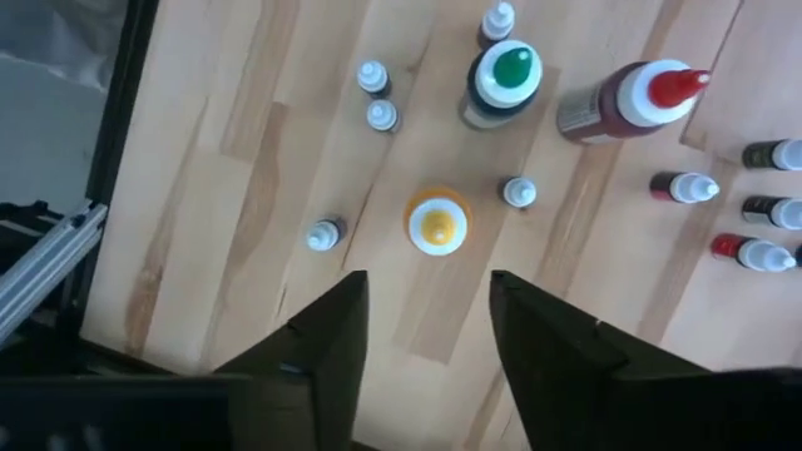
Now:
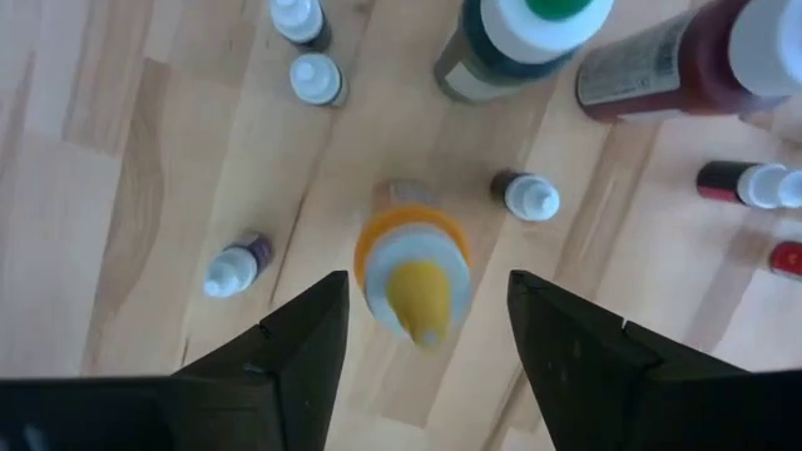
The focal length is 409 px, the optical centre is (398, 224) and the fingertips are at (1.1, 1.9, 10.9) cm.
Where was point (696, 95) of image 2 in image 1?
[611, 126]
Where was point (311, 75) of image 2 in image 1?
[380, 113]
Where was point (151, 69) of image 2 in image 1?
[276, 109]
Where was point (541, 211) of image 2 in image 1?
[522, 198]
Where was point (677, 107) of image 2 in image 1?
[605, 133]
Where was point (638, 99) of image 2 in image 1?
[585, 128]
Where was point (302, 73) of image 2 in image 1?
[375, 112]
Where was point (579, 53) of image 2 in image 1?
[548, 99]
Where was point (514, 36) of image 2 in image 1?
[488, 95]
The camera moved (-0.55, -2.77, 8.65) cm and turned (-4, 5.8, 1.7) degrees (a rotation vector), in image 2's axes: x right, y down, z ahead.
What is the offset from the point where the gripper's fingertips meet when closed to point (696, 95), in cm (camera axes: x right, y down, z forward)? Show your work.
In image 1: (611, 126)
Lens distortion: small
Without the rotation = (611, 126) rotated by (4, -5.8, -1.7) degrees = (561, 95)
Shift in x = 561 - 696 = -135 px
Pixels from centre = 561 - 398 = 163 px
Depth = (focal length * move right - pixels from centre * move ahead) / shift = (409 * (-0.55) - 163 * 8.65) / (-135) = (-224.95 - 1409.95) / (-135) = -1634.9 / (-135) = 12.1 cm
Right of the camera ≈ 9.0 cm
Down from the camera ≈ -3.9 cm
From the fingertips = (right, down, depth) - fingertips = (9.0, -3.9, 12.1) - (1.1, 1.9, 10.9) = (7.9, -5.8, 1.2) cm
Is that point where the fingertips would close? no
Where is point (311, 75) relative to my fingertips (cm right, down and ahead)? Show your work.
In image 1: (380, 113)
Lens distortion: small, but the point shifts too little to triangulate reliably
Estimated depth ≈ 14.0 cm
Right of the camera = (x - centre x) * depth / focal length = (311 - 398) * 14.0 / 409 = -3.0 cm
Down from the camera = (y - centre y) * depth / focal length = (75 - 224) * 14.0 / 409 = -5.1 cm
From the fingertips = (right, down, depth) - fingertips = (-3.0, -5.1, 14.0) - (1.1, 1.9, 10.9) = (-4.1, -7.0, 3.1) cm
Is that point where the fingertips would close? no
